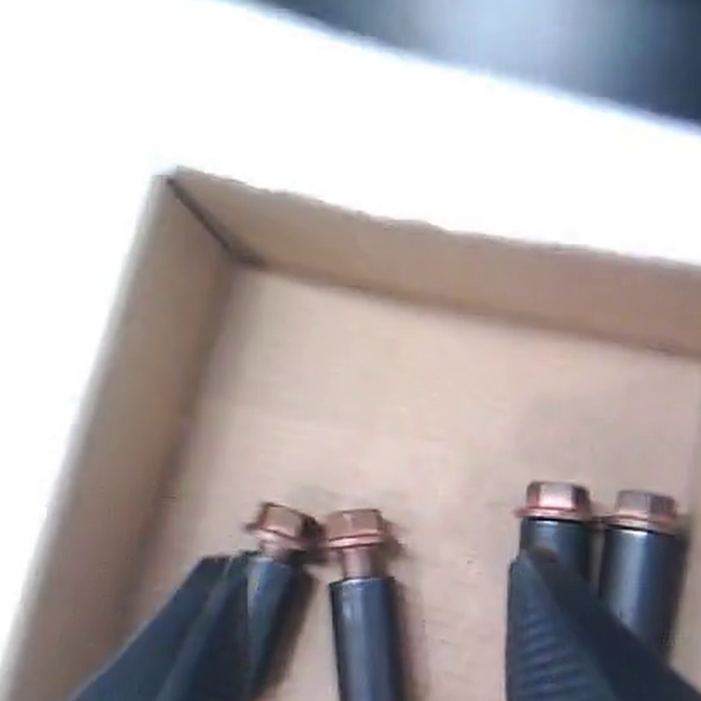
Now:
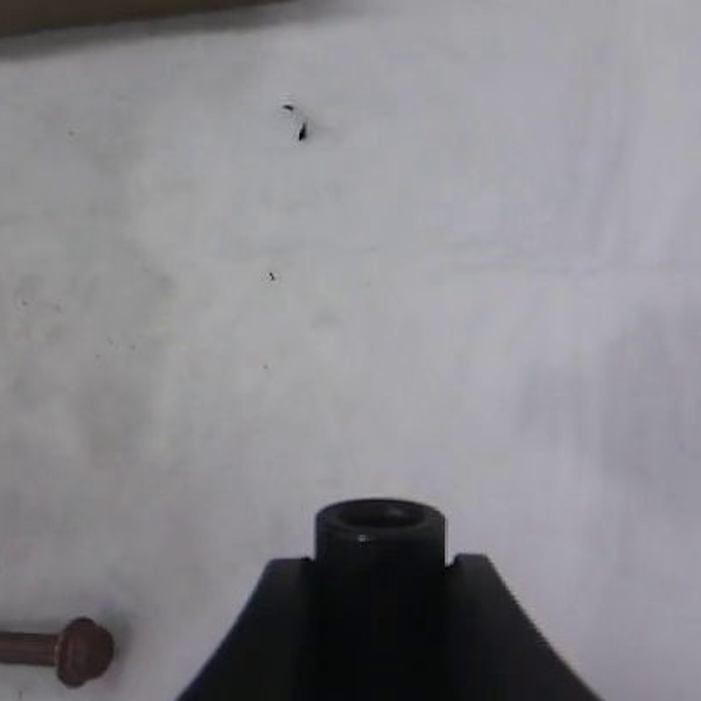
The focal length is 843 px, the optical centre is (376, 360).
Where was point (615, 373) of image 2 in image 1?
out of view
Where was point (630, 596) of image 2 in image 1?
out of view
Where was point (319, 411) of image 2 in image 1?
out of view
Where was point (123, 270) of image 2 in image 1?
out of view
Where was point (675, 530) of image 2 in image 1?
out of view
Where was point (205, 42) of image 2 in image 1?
out of view
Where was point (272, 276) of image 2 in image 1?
out of view
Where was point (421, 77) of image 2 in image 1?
out of view
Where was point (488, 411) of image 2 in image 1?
out of view
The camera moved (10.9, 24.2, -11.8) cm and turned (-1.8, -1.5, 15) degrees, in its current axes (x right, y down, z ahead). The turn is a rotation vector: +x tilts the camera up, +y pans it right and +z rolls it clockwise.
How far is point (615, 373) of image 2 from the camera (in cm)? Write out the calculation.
Match in image 1: out of view, so can't triangulate
Estimated depth: about 24.8 cm
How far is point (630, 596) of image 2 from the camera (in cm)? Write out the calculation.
Match in image 1: out of view, so can't triangulate
Estimated depth: about 23.7 cm
